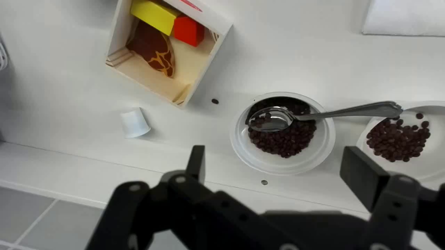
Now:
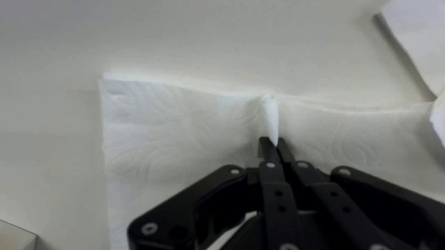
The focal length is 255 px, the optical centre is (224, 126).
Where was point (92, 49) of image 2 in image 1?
out of view
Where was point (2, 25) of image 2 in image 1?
out of view
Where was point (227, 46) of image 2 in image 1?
out of view
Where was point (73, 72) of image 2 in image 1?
out of view
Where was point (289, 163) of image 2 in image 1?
on the gripper
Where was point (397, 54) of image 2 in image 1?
out of view
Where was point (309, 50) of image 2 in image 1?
out of view
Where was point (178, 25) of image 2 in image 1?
out of view
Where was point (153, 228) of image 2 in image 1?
on the gripper
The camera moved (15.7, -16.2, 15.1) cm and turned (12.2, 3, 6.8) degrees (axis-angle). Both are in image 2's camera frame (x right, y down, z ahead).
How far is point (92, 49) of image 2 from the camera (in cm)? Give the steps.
Same point in image 1: out of view, so can't triangulate
Depth ≈ 16.1 cm
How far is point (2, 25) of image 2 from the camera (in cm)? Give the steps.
Same point in image 1: out of view, so can't triangulate
Depth ≈ 16.1 cm
